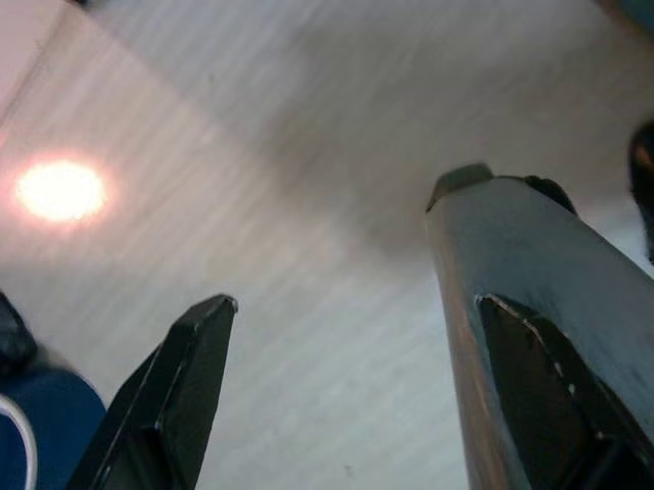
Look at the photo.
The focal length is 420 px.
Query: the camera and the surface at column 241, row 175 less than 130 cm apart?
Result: yes
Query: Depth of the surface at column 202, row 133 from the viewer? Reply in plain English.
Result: The surface at column 202, row 133 lies at roughly 56.4 cm from the camera.
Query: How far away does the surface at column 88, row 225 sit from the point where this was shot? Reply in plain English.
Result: The camera sees the surface at column 88, row 225 at a depth of 62.2 cm.
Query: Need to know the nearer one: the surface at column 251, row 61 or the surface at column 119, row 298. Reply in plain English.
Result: Looking at the surface at column 251, row 61 and the surface at column 119, row 298, what sits nearer the lens is the surface at column 251, row 61.
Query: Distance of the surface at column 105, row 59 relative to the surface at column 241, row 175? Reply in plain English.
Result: A straight line from the surface at column 241, row 175 to the surface at column 105, row 59 would be 24.9 cm long.
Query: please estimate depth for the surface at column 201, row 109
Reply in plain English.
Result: Relative to the camera, the surface at column 201, row 109 sits at a depth of 55.9 cm.
